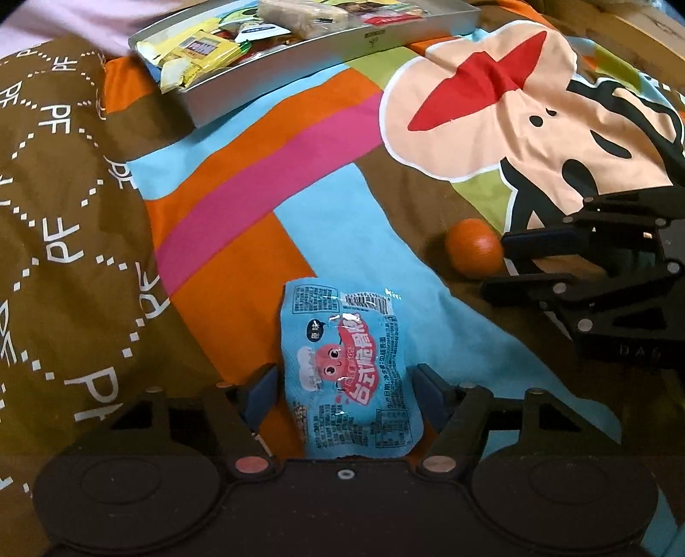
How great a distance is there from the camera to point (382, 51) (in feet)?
0.760

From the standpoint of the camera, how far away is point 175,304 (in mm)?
153

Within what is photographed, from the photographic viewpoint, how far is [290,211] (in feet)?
0.565

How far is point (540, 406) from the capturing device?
8.0 centimetres

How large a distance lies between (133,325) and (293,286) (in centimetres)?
8.3

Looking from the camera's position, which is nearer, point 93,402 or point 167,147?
point 93,402

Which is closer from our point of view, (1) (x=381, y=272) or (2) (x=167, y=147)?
(1) (x=381, y=272)

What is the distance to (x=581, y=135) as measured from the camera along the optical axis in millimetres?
201

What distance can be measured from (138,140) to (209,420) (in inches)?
9.15

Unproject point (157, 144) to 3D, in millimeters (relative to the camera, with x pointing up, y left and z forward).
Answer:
(118, 148, 198)

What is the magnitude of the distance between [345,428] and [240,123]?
21.1cm

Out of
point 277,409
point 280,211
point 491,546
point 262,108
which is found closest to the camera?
point 491,546

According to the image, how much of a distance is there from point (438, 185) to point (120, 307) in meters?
0.206

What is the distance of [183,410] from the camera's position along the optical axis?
0.259ft

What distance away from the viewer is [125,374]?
111mm

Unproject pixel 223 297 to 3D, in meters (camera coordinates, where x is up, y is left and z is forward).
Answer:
(-0.001, 0.064, 0.157)

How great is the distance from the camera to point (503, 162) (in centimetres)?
22.0

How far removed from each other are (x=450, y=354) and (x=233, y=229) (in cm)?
13.4

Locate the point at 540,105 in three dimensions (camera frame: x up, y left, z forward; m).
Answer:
(0.181, -0.185, 0.224)

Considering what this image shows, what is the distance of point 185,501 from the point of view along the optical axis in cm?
4.4

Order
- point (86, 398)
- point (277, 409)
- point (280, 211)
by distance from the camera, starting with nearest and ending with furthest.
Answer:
1. point (86, 398)
2. point (277, 409)
3. point (280, 211)

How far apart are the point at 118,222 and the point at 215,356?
3.93 inches

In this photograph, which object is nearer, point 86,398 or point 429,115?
point 86,398
